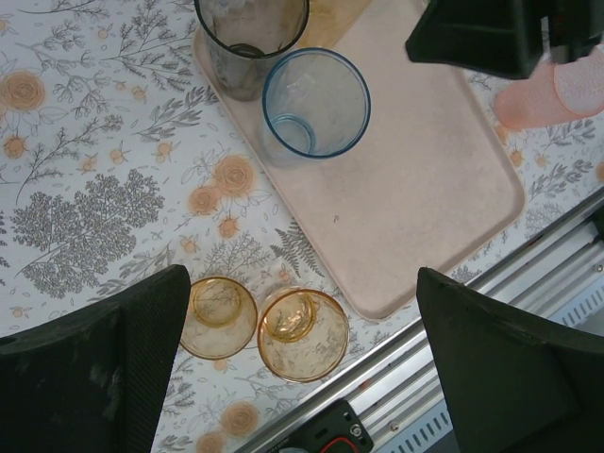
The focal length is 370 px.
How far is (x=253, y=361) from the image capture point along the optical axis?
1.338 ft

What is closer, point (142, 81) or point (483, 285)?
point (142, 81)

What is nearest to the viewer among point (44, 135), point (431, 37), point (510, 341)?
point (510, 341)

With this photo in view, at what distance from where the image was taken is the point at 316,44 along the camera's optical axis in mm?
416

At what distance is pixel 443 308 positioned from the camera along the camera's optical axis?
12.0 centimetres

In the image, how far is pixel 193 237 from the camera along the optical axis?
39.4 centimetres

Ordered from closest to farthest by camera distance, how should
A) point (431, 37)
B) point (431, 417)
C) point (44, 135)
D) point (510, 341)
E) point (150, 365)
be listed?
point (510, 341)
point (150, 365)
point (431, 37)
point (44, 135)
point (431, 417)

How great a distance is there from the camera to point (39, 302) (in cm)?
36.4

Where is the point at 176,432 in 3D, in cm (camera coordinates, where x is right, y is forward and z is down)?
(-13.0, 39.1, 22.0)

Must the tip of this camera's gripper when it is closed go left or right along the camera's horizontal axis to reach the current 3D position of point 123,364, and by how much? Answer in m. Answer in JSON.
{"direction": "left", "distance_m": 0.047}

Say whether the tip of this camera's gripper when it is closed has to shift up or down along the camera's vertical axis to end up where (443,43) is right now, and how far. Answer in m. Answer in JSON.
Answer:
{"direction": "up", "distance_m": 0.119}

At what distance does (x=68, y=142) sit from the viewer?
36.9 cm

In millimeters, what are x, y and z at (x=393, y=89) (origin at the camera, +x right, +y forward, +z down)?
(112, 436, -163)

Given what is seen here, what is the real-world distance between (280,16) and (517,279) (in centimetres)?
42.2

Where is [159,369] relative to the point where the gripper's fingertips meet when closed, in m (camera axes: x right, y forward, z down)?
(-0.046, -0.030, 0.027)

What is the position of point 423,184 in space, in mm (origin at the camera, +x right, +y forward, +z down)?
(150, 444, -51)

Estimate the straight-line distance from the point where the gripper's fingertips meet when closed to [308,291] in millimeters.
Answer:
186

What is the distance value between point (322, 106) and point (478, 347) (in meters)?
0.311

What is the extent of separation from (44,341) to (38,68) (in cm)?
40.1

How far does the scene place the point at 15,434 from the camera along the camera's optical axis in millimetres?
65

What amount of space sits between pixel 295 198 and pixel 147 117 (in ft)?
0.583

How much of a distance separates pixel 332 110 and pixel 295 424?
34.2cm

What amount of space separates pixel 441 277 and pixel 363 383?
353 mm

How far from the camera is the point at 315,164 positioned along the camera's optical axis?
0.417 m

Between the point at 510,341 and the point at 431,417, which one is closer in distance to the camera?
the point at 510,341

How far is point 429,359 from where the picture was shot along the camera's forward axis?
0.451 meters

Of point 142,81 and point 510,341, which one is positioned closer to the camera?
point 510,341
